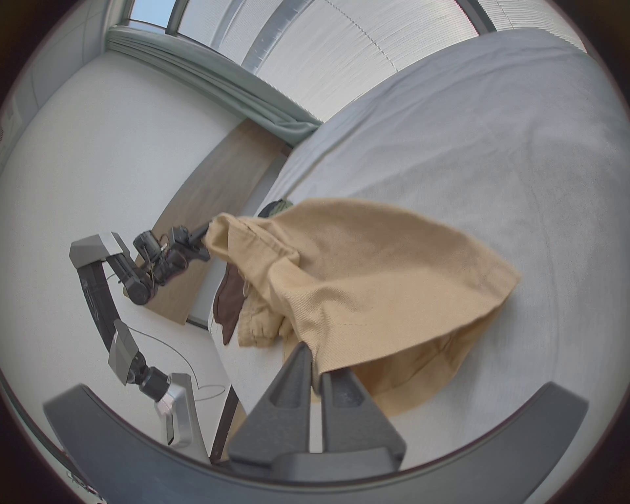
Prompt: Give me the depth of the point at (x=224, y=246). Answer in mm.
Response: 294 millimeters

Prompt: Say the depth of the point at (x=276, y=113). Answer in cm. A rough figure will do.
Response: 99 centimeters

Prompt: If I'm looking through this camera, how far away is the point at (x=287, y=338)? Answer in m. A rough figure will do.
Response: 0.27 meters

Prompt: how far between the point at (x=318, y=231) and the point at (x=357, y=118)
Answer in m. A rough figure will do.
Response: 0.60 meters

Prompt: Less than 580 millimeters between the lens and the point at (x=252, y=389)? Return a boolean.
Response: true

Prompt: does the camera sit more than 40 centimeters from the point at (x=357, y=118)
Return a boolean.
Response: true

